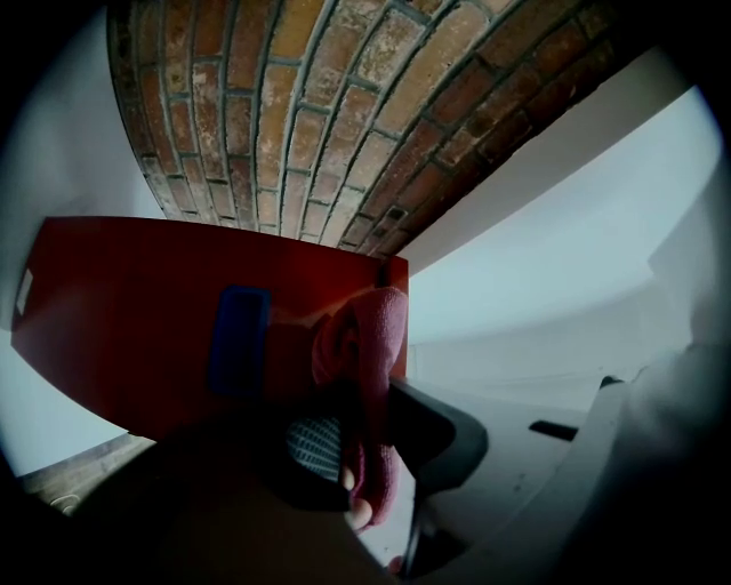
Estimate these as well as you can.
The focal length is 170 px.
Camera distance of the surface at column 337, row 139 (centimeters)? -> Around 21.7 cm.
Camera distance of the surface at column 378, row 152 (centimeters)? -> Around 23.9 cm.
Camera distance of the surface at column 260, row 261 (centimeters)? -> Around 12.0 cm.
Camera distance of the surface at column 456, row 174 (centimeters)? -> Around 26.1 cm.
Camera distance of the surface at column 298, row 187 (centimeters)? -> Around 30.2 cm.
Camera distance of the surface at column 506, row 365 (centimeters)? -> Around 128.4 cm.
